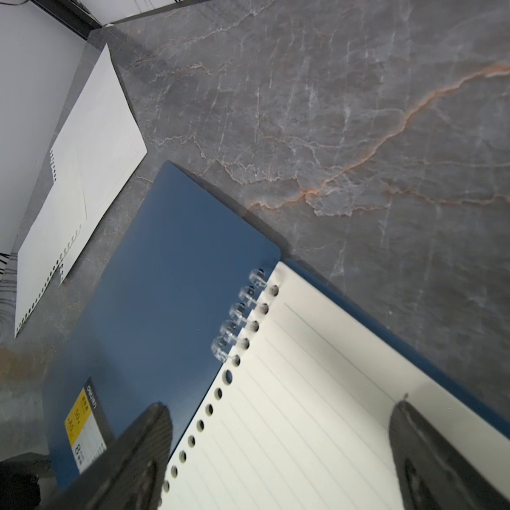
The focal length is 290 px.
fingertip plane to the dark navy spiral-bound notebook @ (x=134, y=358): 8.1 cm
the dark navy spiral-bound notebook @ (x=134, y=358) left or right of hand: left
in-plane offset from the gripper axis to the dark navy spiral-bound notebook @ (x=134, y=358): 10.1 cm to the left, then 5.9 cm down
